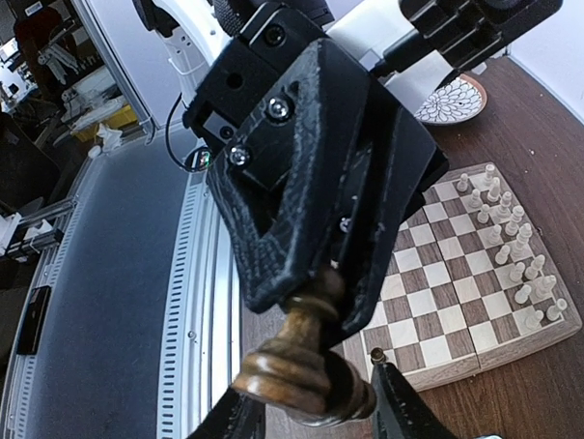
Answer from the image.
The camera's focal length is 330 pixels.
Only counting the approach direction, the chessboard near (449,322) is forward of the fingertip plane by 7.5 in.
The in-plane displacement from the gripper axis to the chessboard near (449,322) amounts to 5.9 in to the right and 6.6 in down.
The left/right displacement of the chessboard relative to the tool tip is 5.9 in to the right.
